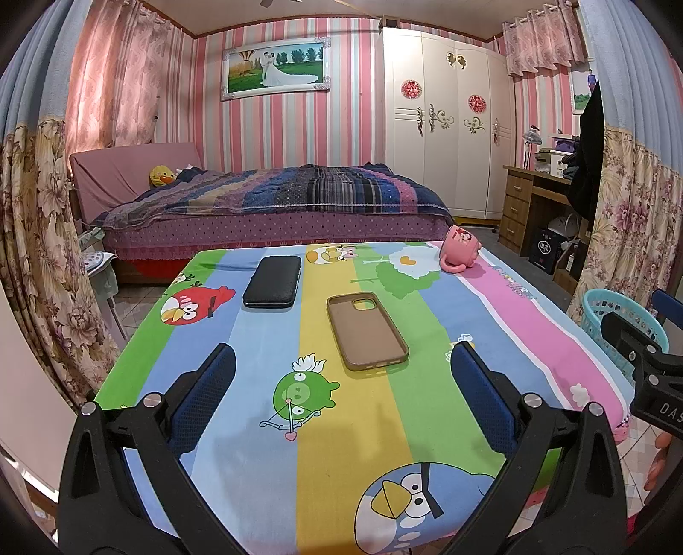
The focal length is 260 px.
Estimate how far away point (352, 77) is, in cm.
248.7
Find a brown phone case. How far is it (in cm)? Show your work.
Position in the image: (368, 340)
Opposite edges: (335, 338), (393, 322)
Span in pixels = sqrt((393 - 335)**2 + (338 - 322)**2) = 60 px
Actual span ~ 7.9 cm
Distance = focal length * actual span / span in pixels = 260 * 7.9 / 60 = 34.2 cm
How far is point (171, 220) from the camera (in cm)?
115.6
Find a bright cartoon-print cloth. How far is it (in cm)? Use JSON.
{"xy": [314, 455], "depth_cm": 18.2}
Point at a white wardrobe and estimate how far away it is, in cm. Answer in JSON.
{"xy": [447, 141], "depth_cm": 230.1}
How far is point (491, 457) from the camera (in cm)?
16.1
